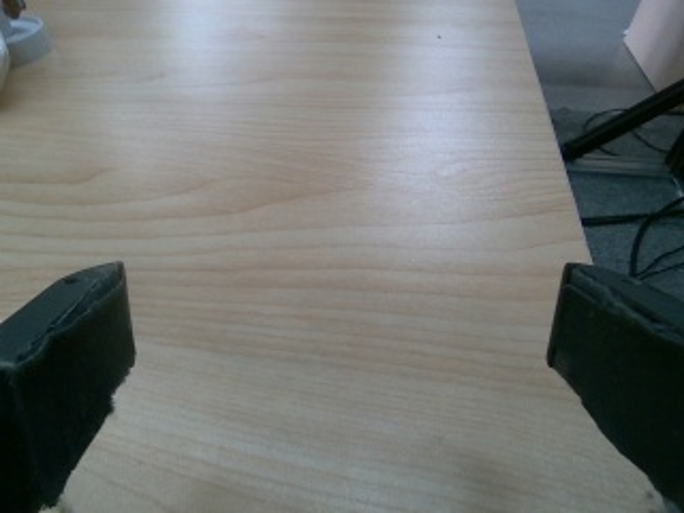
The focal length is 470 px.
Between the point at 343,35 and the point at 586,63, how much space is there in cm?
179.0

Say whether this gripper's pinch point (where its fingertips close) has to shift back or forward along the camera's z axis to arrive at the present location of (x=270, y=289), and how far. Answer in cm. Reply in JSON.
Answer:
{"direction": "forward", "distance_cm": 4.4}

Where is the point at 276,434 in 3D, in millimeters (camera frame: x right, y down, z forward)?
(-18, 47, 122)

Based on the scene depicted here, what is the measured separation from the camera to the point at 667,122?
1.423m

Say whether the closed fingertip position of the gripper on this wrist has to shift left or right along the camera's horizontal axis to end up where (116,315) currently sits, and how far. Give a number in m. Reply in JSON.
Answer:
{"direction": "left", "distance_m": 0.040}

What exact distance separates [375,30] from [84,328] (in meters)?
0.301

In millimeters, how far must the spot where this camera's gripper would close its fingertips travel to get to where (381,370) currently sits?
38

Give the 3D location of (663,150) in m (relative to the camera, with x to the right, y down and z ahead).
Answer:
(0.873, -0.289, 1.341)

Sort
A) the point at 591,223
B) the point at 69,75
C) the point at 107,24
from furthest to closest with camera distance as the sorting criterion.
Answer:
1. the point at 591,223
2. the point at 107,24
3. the point at 69,75

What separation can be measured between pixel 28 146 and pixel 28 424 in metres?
0.212

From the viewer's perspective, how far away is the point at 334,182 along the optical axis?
198 mm

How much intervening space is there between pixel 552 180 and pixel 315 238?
0.104m

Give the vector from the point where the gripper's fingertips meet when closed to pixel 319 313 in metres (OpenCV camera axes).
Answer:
(-0.007, 0.012, 0.037)

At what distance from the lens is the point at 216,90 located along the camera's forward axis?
25.7 centimetres

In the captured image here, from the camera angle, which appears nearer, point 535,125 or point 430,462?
point 430,462

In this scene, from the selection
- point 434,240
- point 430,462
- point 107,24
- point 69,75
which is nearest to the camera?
point 430,462

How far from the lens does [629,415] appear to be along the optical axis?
78 millimetres

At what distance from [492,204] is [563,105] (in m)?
1.571

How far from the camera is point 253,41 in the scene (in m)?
0.306

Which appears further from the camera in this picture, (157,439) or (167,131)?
(167,131)

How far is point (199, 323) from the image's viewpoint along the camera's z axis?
146 mm

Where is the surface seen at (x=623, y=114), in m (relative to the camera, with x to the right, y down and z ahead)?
(0.703, -0.358, 1.227)

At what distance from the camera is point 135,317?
0.485 feet

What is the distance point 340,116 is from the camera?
0.236 m

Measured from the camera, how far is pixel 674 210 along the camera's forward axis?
118.4cm

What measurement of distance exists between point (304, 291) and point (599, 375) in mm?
93

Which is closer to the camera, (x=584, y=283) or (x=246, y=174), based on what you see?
(x=584, y=283)
